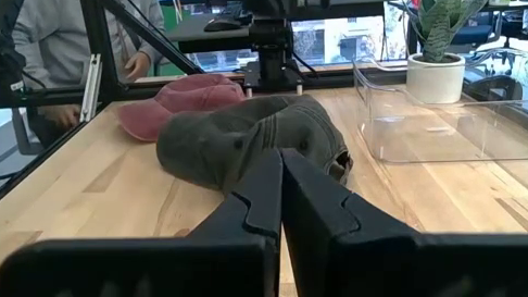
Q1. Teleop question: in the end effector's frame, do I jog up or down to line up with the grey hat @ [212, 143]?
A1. down

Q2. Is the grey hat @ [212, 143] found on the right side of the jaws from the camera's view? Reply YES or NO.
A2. NO

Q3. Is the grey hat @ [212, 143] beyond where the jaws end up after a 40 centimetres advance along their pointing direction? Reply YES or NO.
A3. NO

